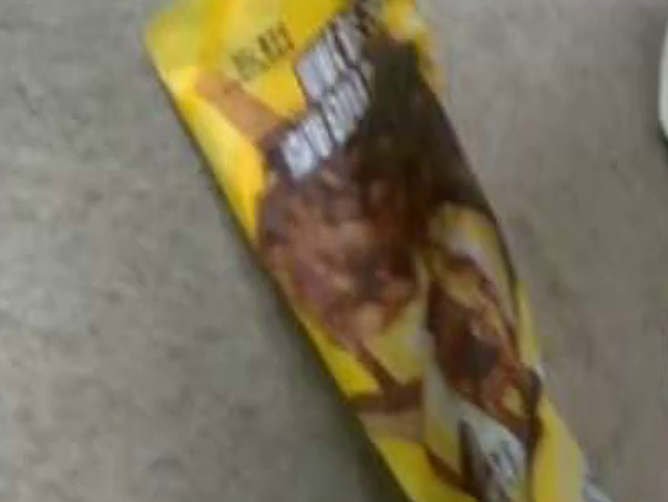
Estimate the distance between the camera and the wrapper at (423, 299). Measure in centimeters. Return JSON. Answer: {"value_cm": 17.7}
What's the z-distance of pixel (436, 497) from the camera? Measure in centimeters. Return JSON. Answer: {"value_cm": 16.5}
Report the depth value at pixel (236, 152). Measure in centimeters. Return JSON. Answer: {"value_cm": 19.9}
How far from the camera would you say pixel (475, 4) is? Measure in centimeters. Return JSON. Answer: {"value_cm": 25.5}
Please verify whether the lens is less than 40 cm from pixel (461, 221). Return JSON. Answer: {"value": true}
